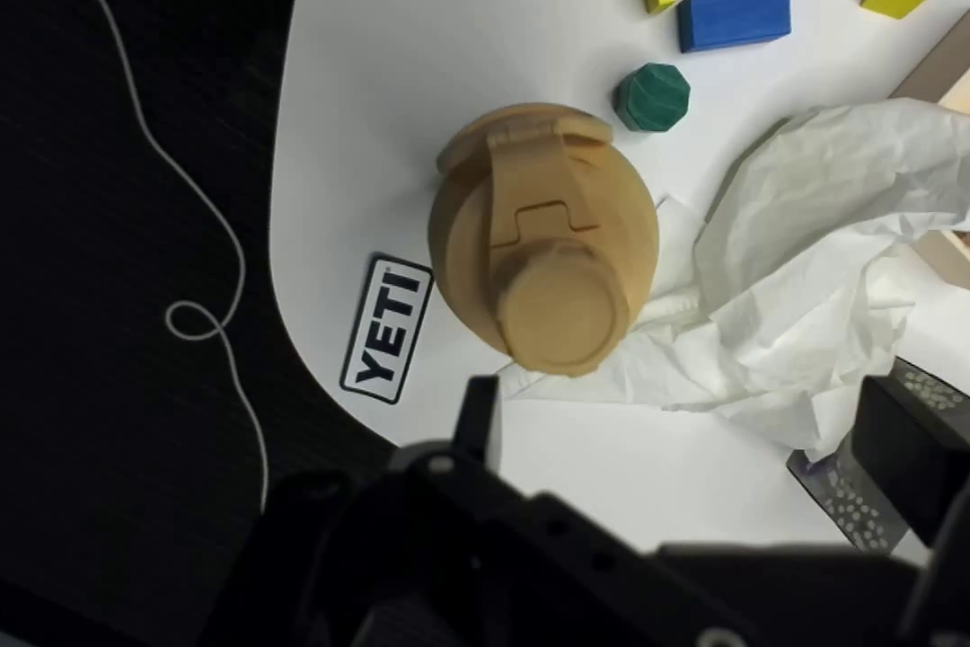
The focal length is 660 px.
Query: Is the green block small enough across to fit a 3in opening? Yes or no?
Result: Yes.
